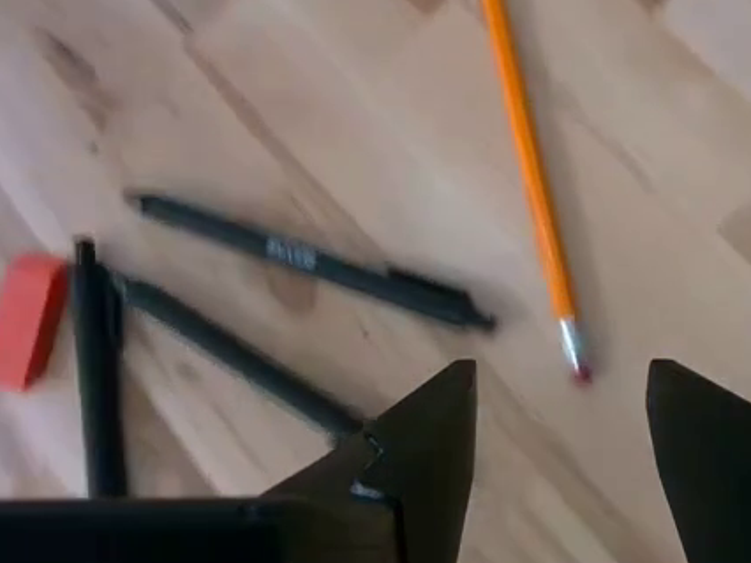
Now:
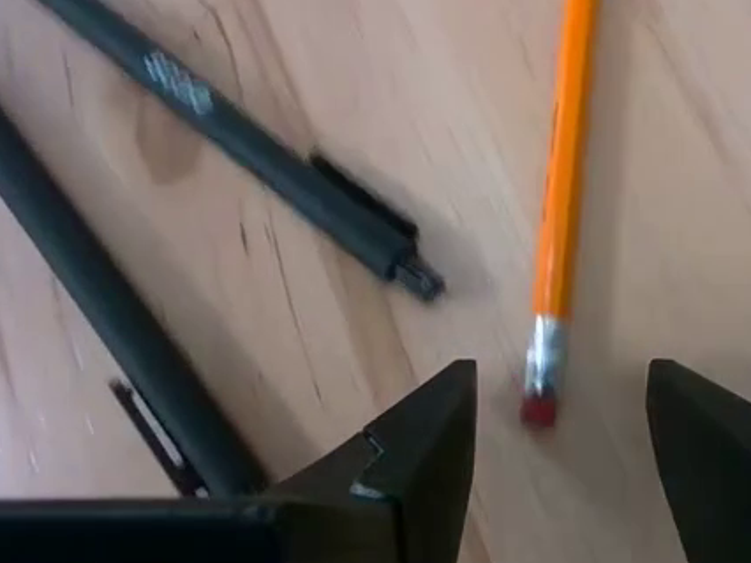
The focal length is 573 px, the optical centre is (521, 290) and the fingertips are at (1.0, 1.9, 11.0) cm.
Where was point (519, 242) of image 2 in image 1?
[532, 278]
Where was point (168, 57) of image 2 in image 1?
[279, 238]
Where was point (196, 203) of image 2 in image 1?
[327, 322]
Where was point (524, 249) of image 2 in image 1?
[537, 281]
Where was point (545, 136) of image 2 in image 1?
[527, 209]
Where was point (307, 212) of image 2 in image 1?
[400, 302]
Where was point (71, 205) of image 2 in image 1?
[253, 351]
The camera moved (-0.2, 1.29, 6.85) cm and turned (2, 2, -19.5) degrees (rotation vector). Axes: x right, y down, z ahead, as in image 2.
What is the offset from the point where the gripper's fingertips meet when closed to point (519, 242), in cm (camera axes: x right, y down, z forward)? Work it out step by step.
Match in image 1: (532, 278)
Lens distortion: small
Without the rotation = (532, 278) rotated by (-2, -2, 19.5) degrees = (512, 299)
Parallax in y = 299 - 242 = 57 px
Pixels from centre = 299 - 290 = 9 px
Depth = (focal length * move down - pixels from centre * move ahead) / parallax = (573 * 1.29 - 9 * 6.85) / 57 = (739.17 - 61.65) / 57 = 677.52 / 57 = 11.9 cm
Right of the camera = (x - centre x) * depth / focal length = (519 - 521) * 11.9 / 573 = 0.0 cm
Down from the camera = (y - centre y) * depth / focal length = (242 - 290) * 11.9 / 573 = -1.0 cm
From the fingertips = (right, down, depth) - fingertips = (0.0, -1.0, 11.9) - (1.0, 1.9, 11.0) = (-1.0, -2.9, 0.9) cm
Is that point where the fingertips would close? no
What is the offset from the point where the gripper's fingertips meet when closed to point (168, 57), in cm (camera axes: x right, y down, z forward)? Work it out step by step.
Match in image 1: (279, 238)
Lens distortion: small
Without the rotation = (279, 238) rotated by (-2, -2, 19.5) degrees = (285, 175)
Parallax in y = 175 - 57 = 118 px
Pixels from centre = 175 - 290 = -115 px
Depth = (focal length * move down - pixels from centre * move ahead) / parallax = (573 * 1.29 - (-115) * 6.85) / 118 = (739.17 - (-787.75)) / 118 = 1526.92 / 118 = 12.9 cm
Right of the camera = (x - centre x) * depth / focal length = (168 - 521) * 12.9 / 573 = -7.9 cm
Down from the camera = (y - centre y) * depth / focal length = (57 - 290) * 12.9 / 573 = -5.2 cm
From the fingertips = (right, down, depth) - fingertips = (-7.9, -5.2, 12.9) - (1.0, 1.9, 11.0) = (-8.9, -7.1, 1.9) cm
Is that point where the fingertips would close? no
